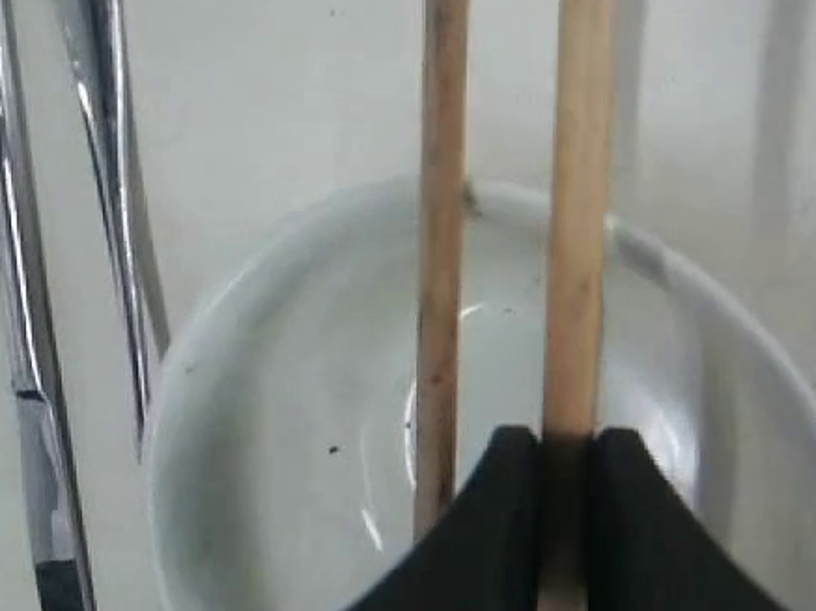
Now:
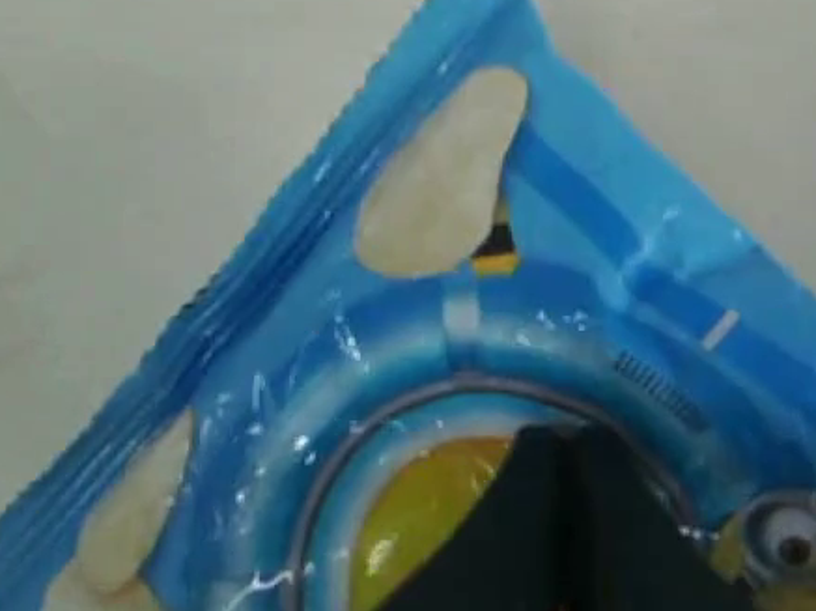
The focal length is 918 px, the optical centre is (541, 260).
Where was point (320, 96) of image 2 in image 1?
out of view
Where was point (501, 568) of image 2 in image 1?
on the gripper
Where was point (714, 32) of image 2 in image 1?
out of view
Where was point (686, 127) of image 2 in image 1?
out of view
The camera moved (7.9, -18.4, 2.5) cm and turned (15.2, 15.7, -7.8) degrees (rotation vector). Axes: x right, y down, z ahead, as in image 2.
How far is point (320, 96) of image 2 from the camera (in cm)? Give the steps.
Same point in image 1: out of view, so can't triangulate
Estimated depth ≈ 19.3 cm
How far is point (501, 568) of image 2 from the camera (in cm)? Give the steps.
Same point in image 1: it moves with the camera, so can't triangulate
Estimated depth ≈ 8.1 cm
